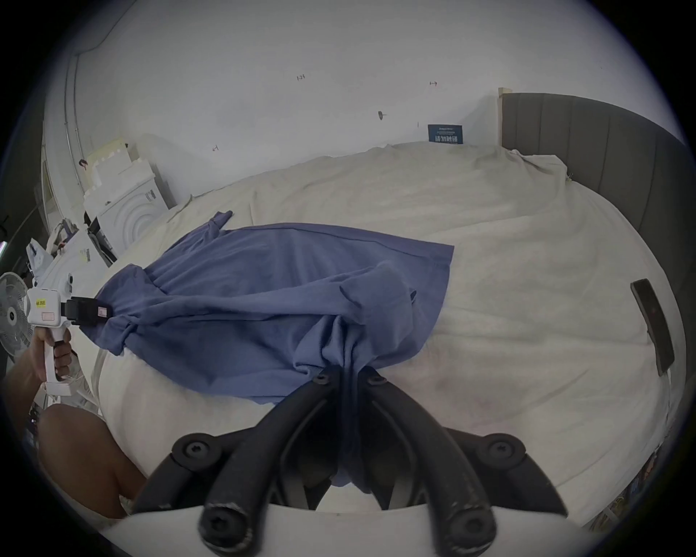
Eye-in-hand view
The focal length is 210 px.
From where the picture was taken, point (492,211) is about 27 centimeters away.
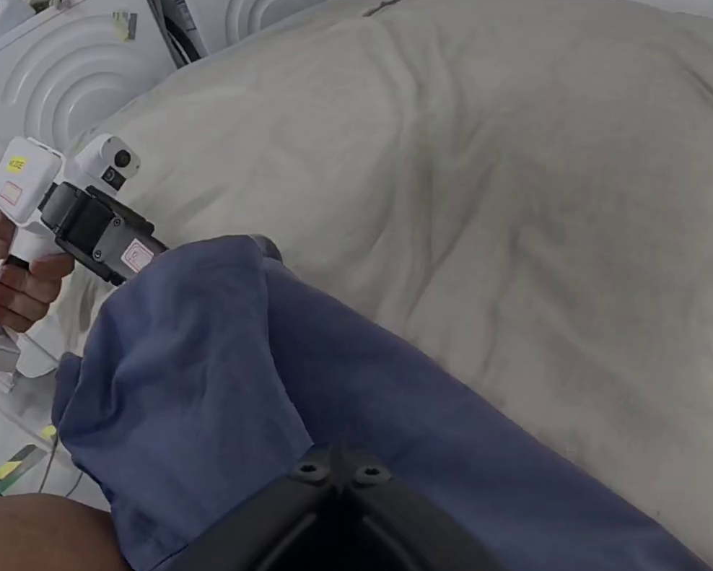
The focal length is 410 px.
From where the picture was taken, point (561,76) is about 38 centimeters away.
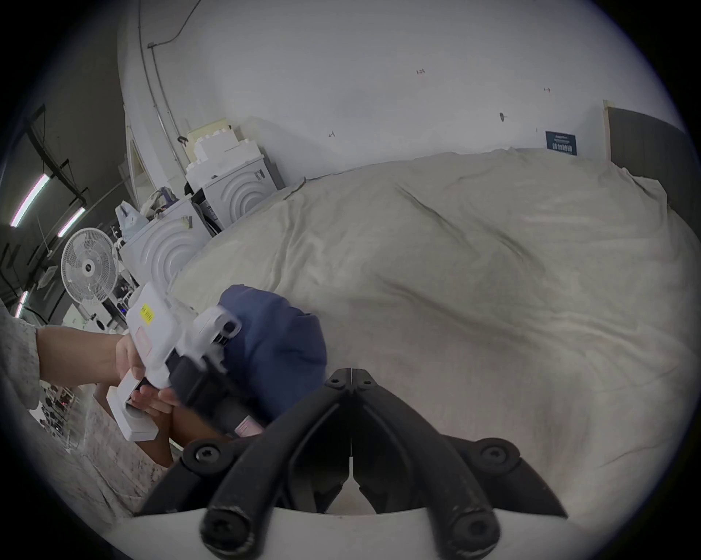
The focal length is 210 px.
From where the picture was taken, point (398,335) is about 21 centimeters away.
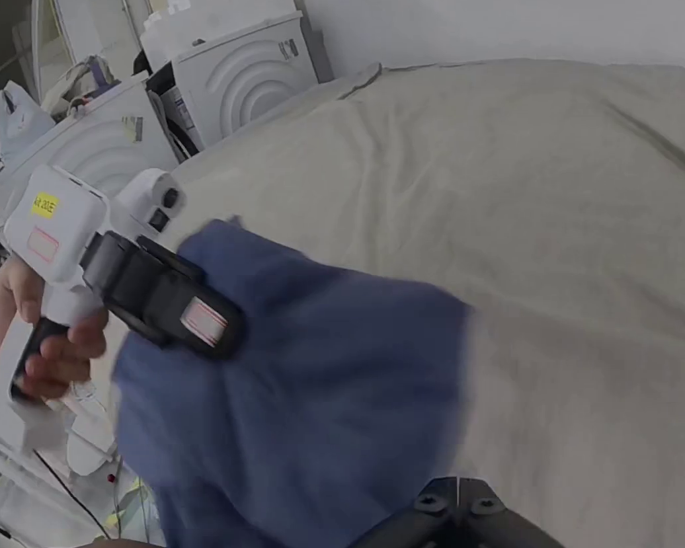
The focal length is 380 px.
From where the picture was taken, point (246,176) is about 65 centimeters away.
